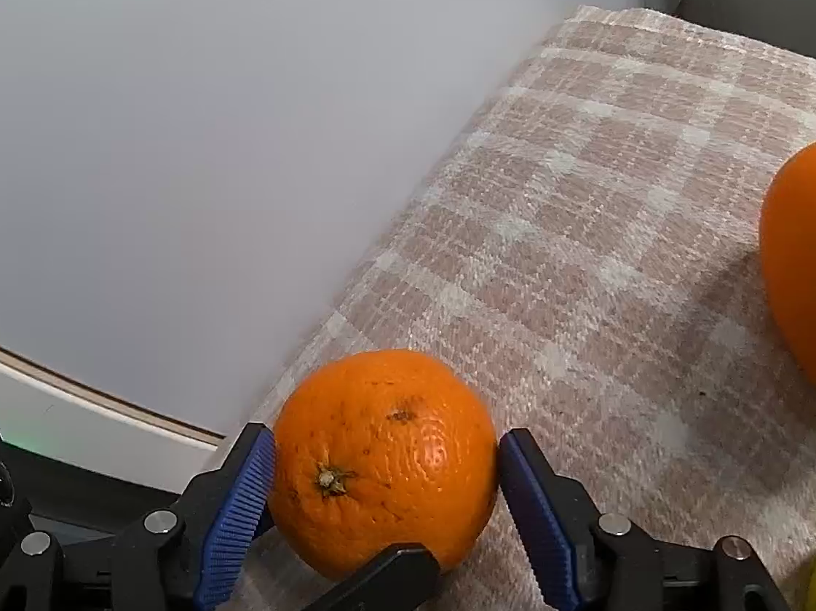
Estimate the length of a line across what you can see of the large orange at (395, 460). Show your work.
True size ≈ 5.8 cm
Edge pixels: (275, 471), (495, 452)
Size in the image = √((495 - 275)² + (471 - 452)²) = 221 px
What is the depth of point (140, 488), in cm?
21.3
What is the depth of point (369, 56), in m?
0.19
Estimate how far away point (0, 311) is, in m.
0.14
